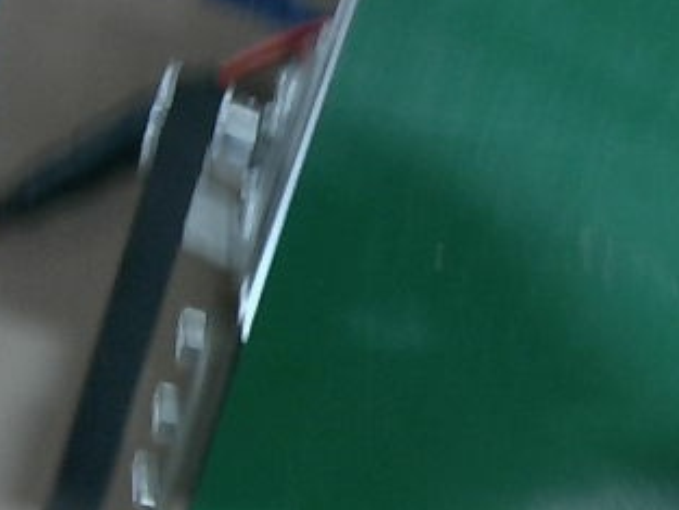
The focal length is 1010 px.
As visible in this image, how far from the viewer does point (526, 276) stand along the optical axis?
0.20 m

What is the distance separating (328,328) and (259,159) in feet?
0.13

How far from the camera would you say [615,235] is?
0.667ft

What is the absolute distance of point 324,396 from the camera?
0.647 feet

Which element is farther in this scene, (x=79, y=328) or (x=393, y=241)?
(x=79, y=328)

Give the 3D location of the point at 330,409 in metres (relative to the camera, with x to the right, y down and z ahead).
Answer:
(-0.002, 0.030, 0.198)

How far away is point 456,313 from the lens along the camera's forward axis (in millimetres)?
200

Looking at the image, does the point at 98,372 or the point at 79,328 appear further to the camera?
the point at 79,328

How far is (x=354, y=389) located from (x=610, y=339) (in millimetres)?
55

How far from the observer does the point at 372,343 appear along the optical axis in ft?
0.65

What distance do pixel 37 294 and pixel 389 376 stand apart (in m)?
0.10

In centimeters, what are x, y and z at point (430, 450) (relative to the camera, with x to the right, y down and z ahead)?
(1.8, 4.0, 20.2)

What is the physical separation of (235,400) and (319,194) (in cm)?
4.2

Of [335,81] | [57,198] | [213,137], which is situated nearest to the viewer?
[335,81]

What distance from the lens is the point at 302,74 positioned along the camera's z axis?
0.670 feet

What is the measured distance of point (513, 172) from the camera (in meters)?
0.20

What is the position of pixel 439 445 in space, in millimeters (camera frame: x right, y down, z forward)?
(20, 39, 202)

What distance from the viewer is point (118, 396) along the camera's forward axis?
8.17 inches

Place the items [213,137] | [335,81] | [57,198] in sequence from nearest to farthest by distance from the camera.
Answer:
[335,81], [213,137], [57,198]

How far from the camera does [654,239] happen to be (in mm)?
205

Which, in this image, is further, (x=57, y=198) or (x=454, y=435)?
(x=57, y=198)

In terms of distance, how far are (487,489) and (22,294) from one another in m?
0.12

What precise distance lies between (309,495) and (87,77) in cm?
11.7
